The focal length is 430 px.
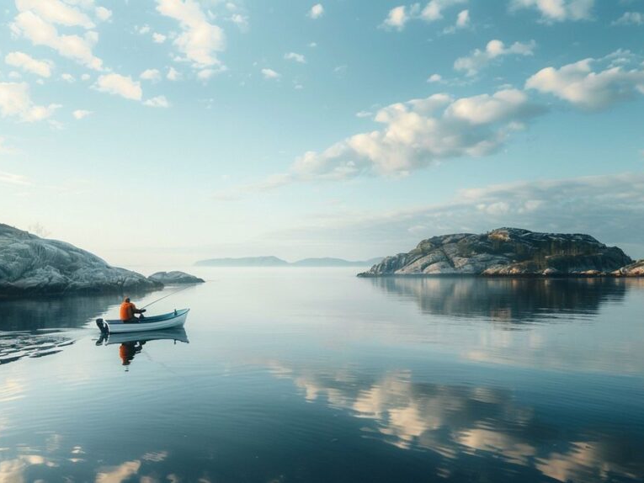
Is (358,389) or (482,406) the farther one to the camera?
(358,389)

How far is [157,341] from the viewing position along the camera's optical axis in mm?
38348

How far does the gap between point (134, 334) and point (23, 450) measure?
27.9 m

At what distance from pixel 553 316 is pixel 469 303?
885 inches

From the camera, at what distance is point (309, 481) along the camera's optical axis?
39.2 ft

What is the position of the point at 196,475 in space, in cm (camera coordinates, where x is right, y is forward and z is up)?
(-364, 1249, -683)

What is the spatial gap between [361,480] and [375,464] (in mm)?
1027

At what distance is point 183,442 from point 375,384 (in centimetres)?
1065

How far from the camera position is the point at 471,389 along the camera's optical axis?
2115 cm

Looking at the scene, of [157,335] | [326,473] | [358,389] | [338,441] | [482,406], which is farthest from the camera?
[157,335]

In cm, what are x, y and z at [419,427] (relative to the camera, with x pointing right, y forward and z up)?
(370, 1595, -706)

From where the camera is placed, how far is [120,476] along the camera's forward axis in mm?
12607

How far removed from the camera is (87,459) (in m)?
13.6

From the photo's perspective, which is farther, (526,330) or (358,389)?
(526,330)

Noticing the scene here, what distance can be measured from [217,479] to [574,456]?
1105 centimetres

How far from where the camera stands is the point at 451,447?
14032mm

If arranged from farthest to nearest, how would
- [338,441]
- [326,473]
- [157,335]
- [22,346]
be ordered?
[157,335] → [22,346] → [338,441] → [326,473]

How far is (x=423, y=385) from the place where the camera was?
71.8 ft

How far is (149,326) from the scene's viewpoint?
42.1 m

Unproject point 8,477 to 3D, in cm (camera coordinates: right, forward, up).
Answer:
(-914, 1267, -692)

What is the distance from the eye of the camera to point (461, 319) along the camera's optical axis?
51003mm

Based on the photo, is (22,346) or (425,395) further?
(22,346)

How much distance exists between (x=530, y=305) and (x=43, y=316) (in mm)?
69989
